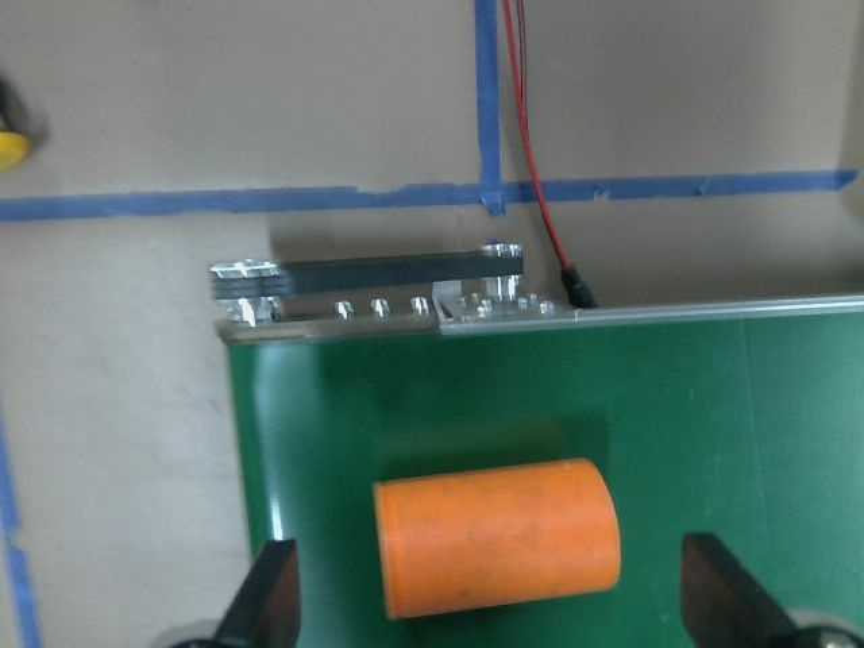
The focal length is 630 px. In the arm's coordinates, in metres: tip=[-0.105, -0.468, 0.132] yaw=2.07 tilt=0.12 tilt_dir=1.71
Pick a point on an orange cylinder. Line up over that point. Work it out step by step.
Orange cylinder: pixel (481, 539)
Spot straight below the gripper: (446, 444)
Offset right in the picture ≈ 0.008 m
Offset up in the picture ≈ -0.025 m
Picture right, in the arm's axes = (cos(yaw), sin(yaw)) = (cos(2.07), sin(2.07)) = (-0.479, 0.878)
Picture up, in the arm's axes = (-sin(yaw), cos(yaw)) = (-0.878, -0.479)
Move = offset right × picture right + offset up × picture up = 0.008 × (-0.479, 0.878) + (-0.025) × (-0.878, -0.479) = (0.018, 0.019) m
Target = tip + move = (-0.105, -0.468) + (0.018, 0.019) = (-0.087, -0.449) m
Length of the move = √(0.018² + 0.019²) = 0.026 m
Lined up before the move (within 0.02 m)? 0.026 ≥ 0.02, so no
